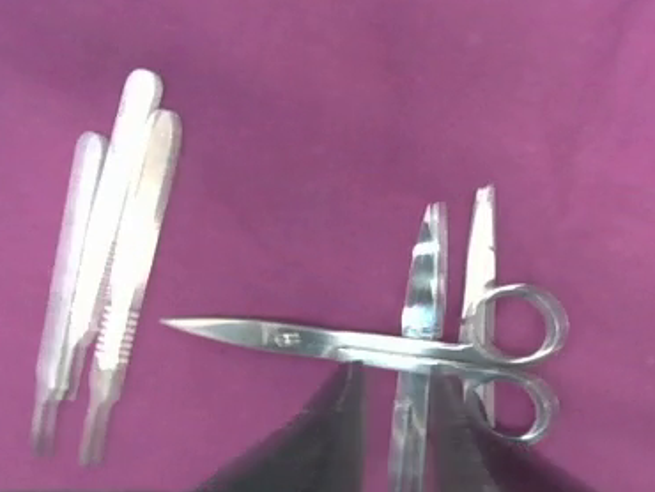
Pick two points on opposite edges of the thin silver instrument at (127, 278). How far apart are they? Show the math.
Actual size ≈ 13.4 cm
Opposite edges: (83, 462), (168, 112)
Size in the image = √((168 − 83)² + (462 − 112)²) = 360 px
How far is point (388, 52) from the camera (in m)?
0.21
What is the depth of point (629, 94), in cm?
20.3
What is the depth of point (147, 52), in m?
0.23
